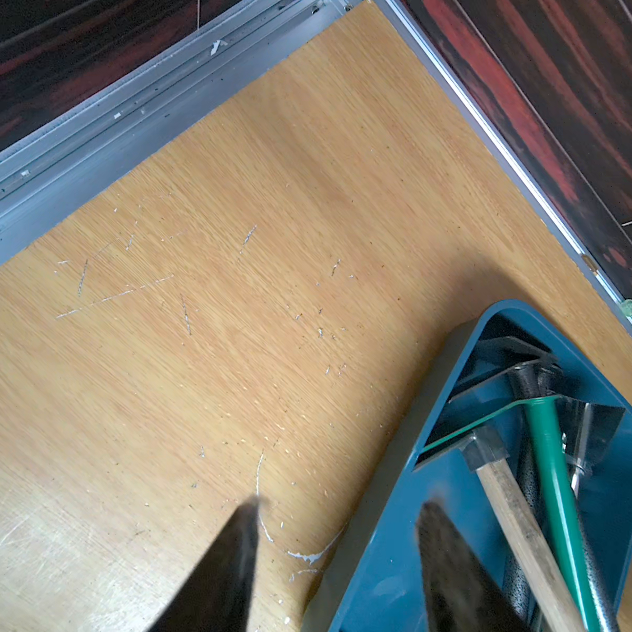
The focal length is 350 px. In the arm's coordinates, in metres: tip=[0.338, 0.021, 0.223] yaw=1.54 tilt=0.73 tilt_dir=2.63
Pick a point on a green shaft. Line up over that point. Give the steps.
Green shaft: at (541, 411)
Spot straight below the gripper: (227, 425)
Gap right in the image ≈ 0.271 m
Gap up in the image ≈ 0.007 m
Image right, in the arm's axes = (cos(yaw), sin(yaw)) = (cos(1.54), sin(1.54)) = (0.031, 1.000)
Image up, in the arm's axes = (-sin(yaw), cos(yaw)) = (-1.000, 0.031)
Move = gap right × image right + gap up × image up = 0.271 × (0.031, 1.000) + 0.007 × (-1.000, 0.031) = (0.001, 0.271) m
Target = tip + move = (0.338, 0.021) + (0.001, 0.271) = (0.339, 0.292) m
Distance to move = √(0.001² + 0.271²) = 0.271 m
Already lined up (within 0.02 m)? 0.271 ≥ 0.02, so no
